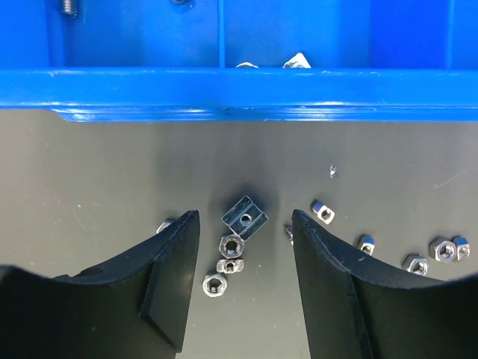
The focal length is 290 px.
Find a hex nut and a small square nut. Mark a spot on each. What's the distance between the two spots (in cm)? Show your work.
Hex nut: at (442, 248), depth ≈ 18.1 cm
Small square nut: at (326, 215), depth ≈ 17.0 cm
Difference in the image plane ≈ 8.0 cm
Depth difference = 18.1 - 17.0 = 1.1 cm
Straight-line distance = sqrt(difference in the image plane^2 + depth difference^2) = sqrt(8.0^2 + 1.1^2) = 8.1 cm
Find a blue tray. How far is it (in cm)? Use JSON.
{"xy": [133, 60], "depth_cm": 15.2}
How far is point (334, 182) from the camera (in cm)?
17.1
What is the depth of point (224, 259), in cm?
16.8
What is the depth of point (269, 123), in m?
0.165
